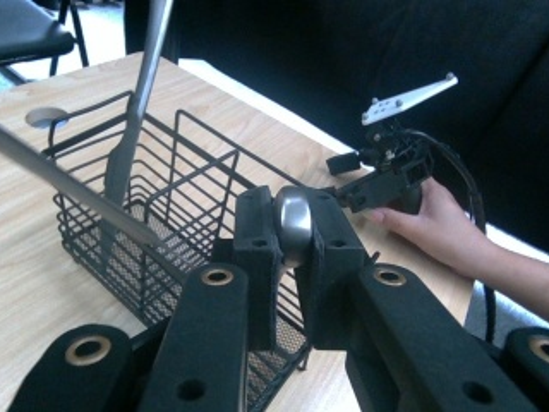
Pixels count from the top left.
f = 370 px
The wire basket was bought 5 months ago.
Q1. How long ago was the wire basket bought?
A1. 5 months ago

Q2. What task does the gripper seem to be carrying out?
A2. It seems to be putting metal utensils into, or taking them out of, a wire basket.

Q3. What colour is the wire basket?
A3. Black

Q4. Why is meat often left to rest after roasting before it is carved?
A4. Resting helps the meat hold on to its juices when it is cut.

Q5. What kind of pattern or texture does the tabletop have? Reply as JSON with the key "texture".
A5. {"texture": "wood grain"}

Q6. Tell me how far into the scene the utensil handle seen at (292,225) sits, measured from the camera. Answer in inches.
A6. 3.5 inches

